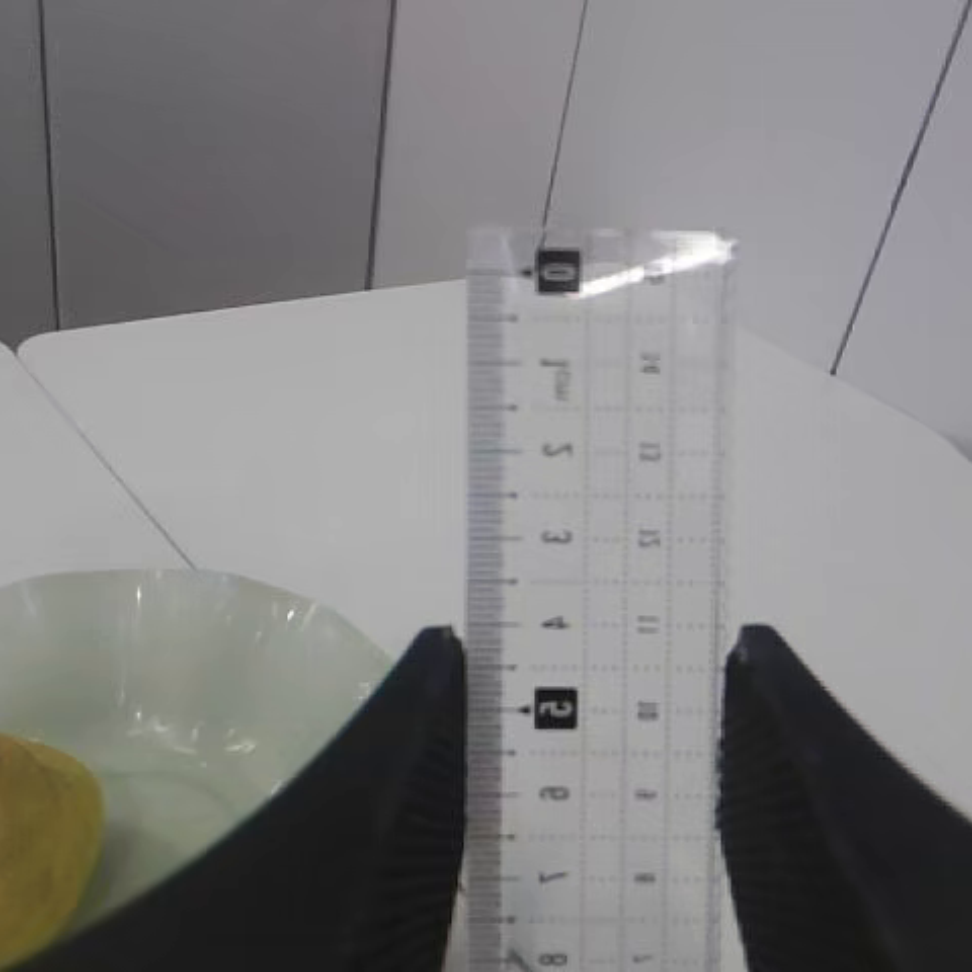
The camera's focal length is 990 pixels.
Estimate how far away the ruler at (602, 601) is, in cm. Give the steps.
True size ≈ 3.2 cm
Edge pixels: (468, 600), (723, 602)
Size in pixels = √((723 - 468)² + (602 - 600)²) = 255 px
Distance = focal length · true size / size in pixels = 990 · 3.2 / 255 = 12.4 cm
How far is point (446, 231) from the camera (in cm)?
128.6
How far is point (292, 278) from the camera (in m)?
1.35
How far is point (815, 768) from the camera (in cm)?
8.5
